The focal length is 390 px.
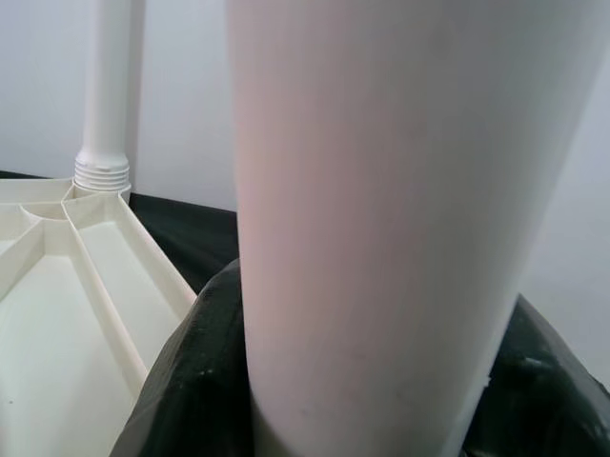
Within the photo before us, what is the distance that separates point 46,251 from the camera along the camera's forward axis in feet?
1.149

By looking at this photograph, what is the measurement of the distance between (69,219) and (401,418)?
14.98 inches

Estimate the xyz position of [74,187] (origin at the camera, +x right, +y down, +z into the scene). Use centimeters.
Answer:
(-24.0, -3.8, 39.6)

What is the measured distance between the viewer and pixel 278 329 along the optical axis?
0.174 ft

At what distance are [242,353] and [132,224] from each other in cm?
38.4

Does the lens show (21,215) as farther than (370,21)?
Yes

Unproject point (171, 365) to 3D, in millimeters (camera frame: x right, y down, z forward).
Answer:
(-20, 21, 57)

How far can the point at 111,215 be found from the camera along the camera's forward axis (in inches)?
16.56

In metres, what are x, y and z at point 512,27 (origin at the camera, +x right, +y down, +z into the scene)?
(0.023, -0.022, 0.043)

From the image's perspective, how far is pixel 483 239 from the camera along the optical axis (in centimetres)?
5.5

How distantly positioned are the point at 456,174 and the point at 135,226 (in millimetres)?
397

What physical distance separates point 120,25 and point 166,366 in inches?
15.41

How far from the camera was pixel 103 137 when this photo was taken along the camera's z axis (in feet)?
1.261

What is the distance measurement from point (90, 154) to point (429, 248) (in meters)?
0.416

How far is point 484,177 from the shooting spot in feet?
0.167

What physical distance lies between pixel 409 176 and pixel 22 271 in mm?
359

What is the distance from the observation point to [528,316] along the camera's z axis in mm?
65

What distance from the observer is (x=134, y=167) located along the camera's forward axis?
1.341 feet

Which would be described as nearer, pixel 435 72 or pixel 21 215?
pixel 435 72

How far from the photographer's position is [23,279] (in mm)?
308

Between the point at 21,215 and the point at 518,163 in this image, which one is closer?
the point at 518,163
